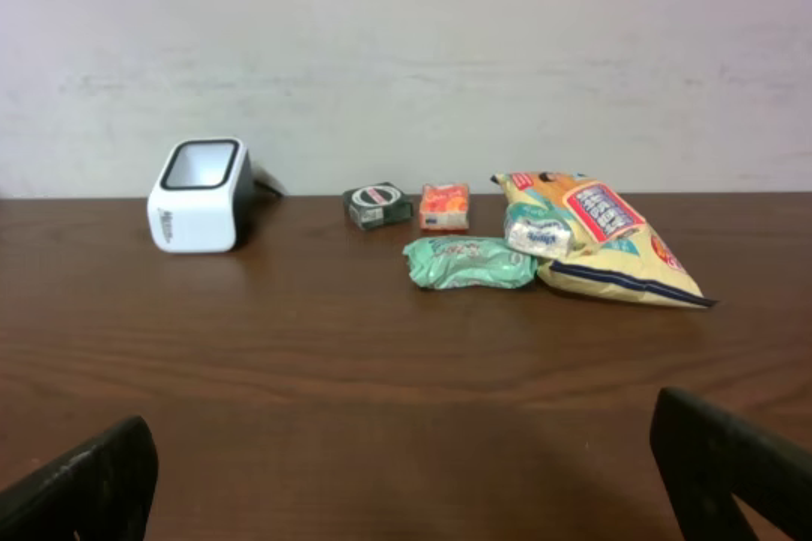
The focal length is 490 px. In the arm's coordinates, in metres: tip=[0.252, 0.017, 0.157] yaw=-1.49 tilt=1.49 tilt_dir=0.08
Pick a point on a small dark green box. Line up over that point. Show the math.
Small dark green box: pixel (378, 203)
Going straight down, the gripper lands: below the picture
Error right in the picture ≈ -0.015 m
Error up in the picture ≈ 0.426 m
Picture right, in the arm's axes = (cos(yaw), sin(yaw)) = (cos(-1.49), sin(-1.49)) = (0.081, -0.997)
Picture up, in the arm's axes = (-sin(yaw), cos(yaw)) = (0.997, 0.081)
Move = error right × picture right + error up × picture up = -0.015 × (0.081, -0.997) + 0.426 × (0.997, 0.081) = (0.424, 0.049) m
Target = tip + move = (0.252, 0.017) + (0.424, 0.049) = (0.676, 0.066) m
Length of the move = √(0.424² + 0.049²) = 0.427 m
Lined up before the move (within 0.02 m)? 0.427 ≥ 0.02, so no
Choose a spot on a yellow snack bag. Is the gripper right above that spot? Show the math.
Yellow snack bag: pixel (618, 265)
Going straight down, the gripper lands: below the picture
Error right in the picture ≈ 0.174 m
Error up in the picture ≈ 0.262 m
Picture right, in the arm's axes = (cos(yaw), sin(yaw)) = (cos(-1.49), sin(-1.49)) = (0.081, -0.997)
Picture up, in the arm's axes = (-sin(yaw), cos(yaw)) = (0.997, 0.081)
Move = error right × picture right + error up × picture up = 0.174 × (0.081, -0.997) + 0.262 × (0.997, 0.081) = (0.275, -0.152) m
Target = tip + move = (0.252, 0.017) + (0.275, -0.152) = (0.527, -0.135) m
Length of the move = √(0.275² + (-0.152)²) = 0.314 m
Lined up (within 0.02 m)? 0.314 ≥ 0.02, so no
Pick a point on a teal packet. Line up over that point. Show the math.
Teal packet: pixel (454, 262)
Going straight down, the gripper lands: below the picture
Error right in the picture ≈ 0.053 m
Error up in the picture ≈ 0.298 m
Picture right, in the arm's axes = (cos(yaw), sin(yaw)) = (cos(-1.49), sin(-1.49)) = (0.081, -0.997)
Picture up, in the arm's axes = (-sin(yaw), cos(yaw)) = (0.997, 0.081)
Move = error right × picture right + error up × picture up = 0.053 × (0.081, -0.997) + 0.298 × (0.997, 0.081) = (0.301, -0.029) m
Target = tip + move = (0.252, 0.017) + (0.301, -0.029) = (0.553, -0.012) m
Length of the move = √(0.301² + (-0.029)²) = 0.302 m
Lined up before the move (within 0.02 m)? 0.302 ≥ 0.02, so no
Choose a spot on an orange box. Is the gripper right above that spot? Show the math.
Orange box: pixel (444, 208)
Going straight down, the gripper lands: below the picture
Error right in the picture ≈ 0.053 m
Error up in the picture ≈ 0.399 m
Picture right, in the arm's axes = (cos(yaw), sin(yaw)) = (cos(-1.49), sin(-1.49)) = (0.081, -0.997)
Picture up, in the arm's axes = (-sin(yaw), cos(yaw)) = (0.997, 0.081)
Move = error right × picture right + error up × picture up = 0.053 × (0.081, -0.997) + 0.399 × (0.997, 0.081) = (0.402, -0.021) m
Target = tip + move = (0.252, 0.017) + (0.402, -0.021) = (0.654, -0.004) m
Length of the move = √(0.402² + (-0.021)²) = 0.403 m
Lined up (within 0.02 m)? 0.403 ≥ 0.02, so no
